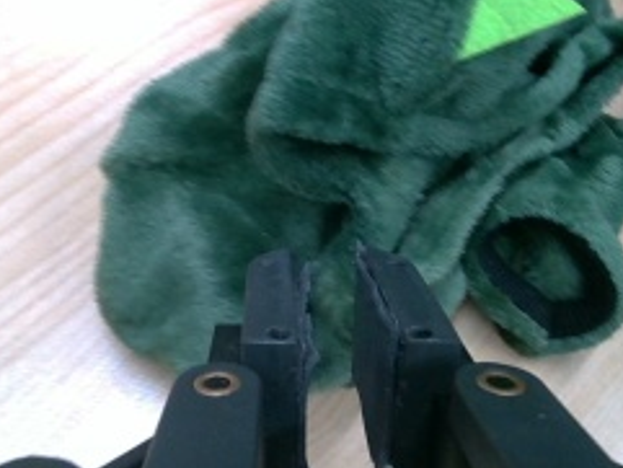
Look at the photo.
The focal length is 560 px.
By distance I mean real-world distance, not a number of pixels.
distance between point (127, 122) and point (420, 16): 79 mm
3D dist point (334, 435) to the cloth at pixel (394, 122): 90 mm
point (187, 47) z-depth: 219 mm
